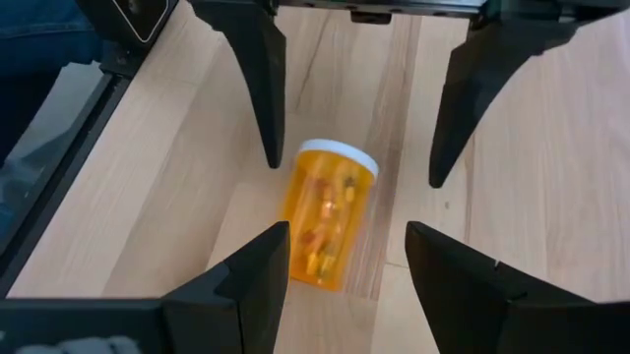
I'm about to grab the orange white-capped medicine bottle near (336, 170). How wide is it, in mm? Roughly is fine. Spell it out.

thirty-eight millimetres

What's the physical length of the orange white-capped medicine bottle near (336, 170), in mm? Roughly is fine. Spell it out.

sixty-five millimetres

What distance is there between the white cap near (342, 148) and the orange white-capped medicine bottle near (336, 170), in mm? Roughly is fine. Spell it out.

eleven millimetres

